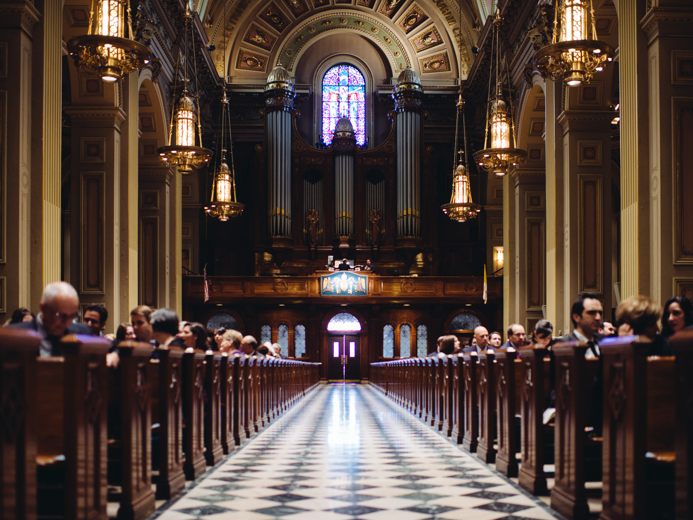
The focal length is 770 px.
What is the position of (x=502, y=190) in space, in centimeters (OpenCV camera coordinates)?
(482, -215, 2362)

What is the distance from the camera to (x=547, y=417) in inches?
215

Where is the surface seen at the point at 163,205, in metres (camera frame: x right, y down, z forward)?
(-4.26, -1.27, 17.85)

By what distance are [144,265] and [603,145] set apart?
10.4 metres

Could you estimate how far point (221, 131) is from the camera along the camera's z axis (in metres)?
25.8

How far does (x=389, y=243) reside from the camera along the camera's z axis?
2541cm

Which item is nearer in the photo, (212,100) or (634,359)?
(634,359)

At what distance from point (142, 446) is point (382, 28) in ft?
80.1

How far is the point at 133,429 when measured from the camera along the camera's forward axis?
14.2ft

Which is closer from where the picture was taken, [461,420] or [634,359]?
[634,359]

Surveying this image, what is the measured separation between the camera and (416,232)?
24.7m

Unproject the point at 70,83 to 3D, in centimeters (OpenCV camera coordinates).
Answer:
(-479, -306, 1337)

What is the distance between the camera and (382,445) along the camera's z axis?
8.03 m

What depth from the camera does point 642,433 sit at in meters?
3.66

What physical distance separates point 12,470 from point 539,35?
14.2m

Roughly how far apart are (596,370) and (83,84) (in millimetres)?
11330

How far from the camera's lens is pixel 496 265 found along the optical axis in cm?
2403

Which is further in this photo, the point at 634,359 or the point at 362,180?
the point at 362,180

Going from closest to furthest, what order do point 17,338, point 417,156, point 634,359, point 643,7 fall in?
point 17,338
point 634,359
point 643,7
point 417,156

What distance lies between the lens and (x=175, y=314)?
18.4 ft

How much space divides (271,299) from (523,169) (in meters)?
9.14

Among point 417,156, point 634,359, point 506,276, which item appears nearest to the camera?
point 634,359

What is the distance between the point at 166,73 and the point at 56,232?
9.07 metres
